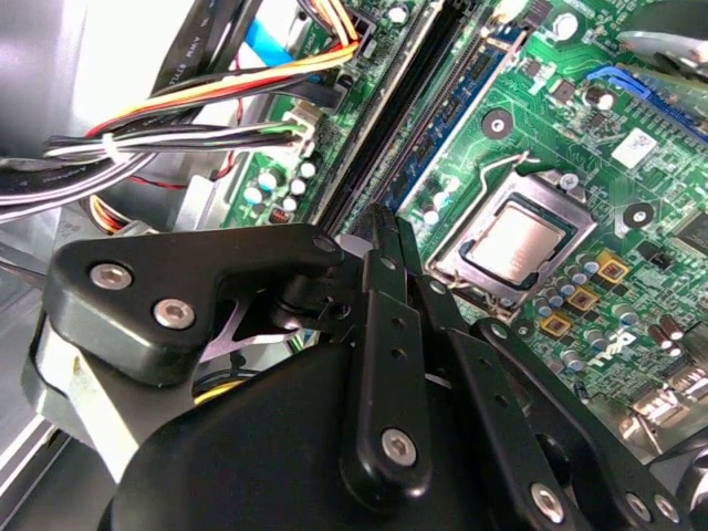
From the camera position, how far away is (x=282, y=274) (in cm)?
10.8

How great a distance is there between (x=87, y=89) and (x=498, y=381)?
0.693 ft

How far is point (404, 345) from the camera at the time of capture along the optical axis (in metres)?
0.090

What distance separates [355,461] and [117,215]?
170mm

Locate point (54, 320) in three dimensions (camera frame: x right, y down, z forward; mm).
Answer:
(-50, 10, 73)

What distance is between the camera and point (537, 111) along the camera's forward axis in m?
0.168

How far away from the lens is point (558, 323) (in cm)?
21.8

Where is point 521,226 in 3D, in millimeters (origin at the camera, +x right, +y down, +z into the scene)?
(73, -15, 188)

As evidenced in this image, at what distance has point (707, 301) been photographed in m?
0.204

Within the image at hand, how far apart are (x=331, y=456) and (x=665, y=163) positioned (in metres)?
0.181

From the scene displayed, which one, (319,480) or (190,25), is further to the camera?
(190,25)

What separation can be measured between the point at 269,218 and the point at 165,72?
8.1cm

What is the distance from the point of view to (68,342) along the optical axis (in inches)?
2.92

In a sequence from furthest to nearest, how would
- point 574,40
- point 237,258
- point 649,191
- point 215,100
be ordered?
point 649,191 > point 574,40 > point 215,100 > point 237,258

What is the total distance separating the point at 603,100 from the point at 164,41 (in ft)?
0.583

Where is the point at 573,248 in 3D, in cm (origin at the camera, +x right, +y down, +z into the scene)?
(9.7, -0.6, 19.2)

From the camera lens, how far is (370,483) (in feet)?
0.201

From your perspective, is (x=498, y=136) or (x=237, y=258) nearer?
(x=237, y=258)

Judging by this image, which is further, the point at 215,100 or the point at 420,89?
the point at 420,89

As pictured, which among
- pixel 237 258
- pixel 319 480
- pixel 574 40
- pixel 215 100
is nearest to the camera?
pixel 319 480

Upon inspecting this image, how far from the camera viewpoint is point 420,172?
18.5 cm

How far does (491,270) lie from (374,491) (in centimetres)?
15.5

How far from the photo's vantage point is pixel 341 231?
7.80 inches
